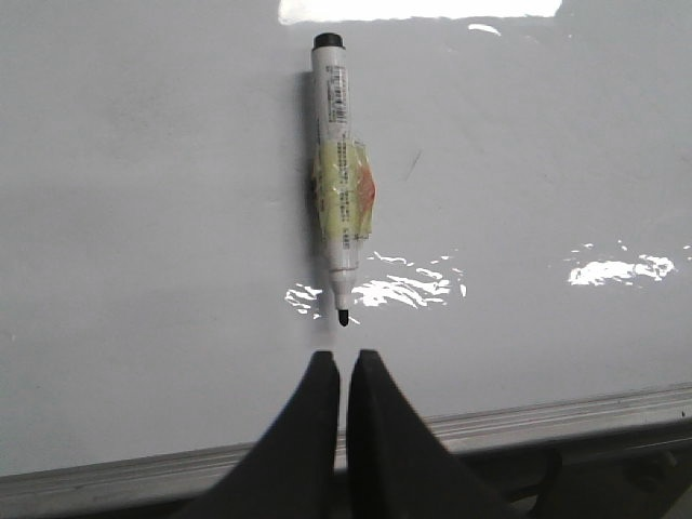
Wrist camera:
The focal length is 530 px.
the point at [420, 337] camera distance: 26.5 centimetres.
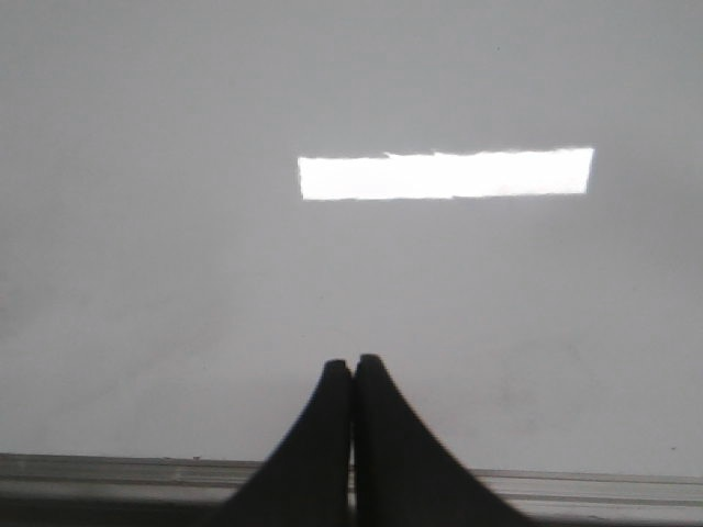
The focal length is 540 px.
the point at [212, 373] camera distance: 26.3 centimetres.
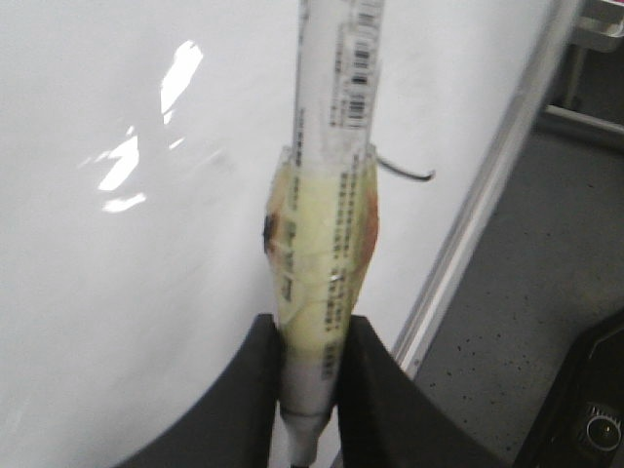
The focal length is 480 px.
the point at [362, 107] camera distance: 8.9 centimetres.
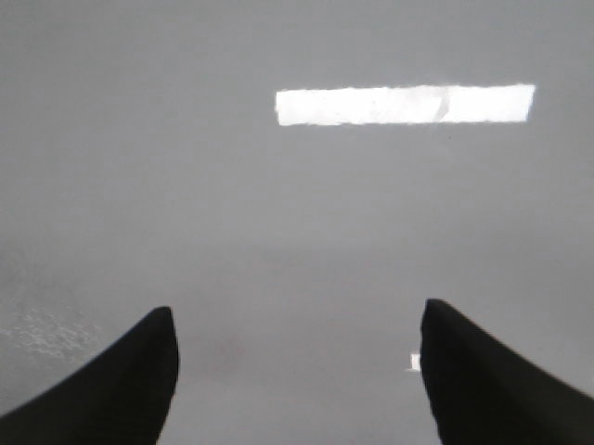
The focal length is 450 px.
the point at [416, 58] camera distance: 33.8 centimetres.
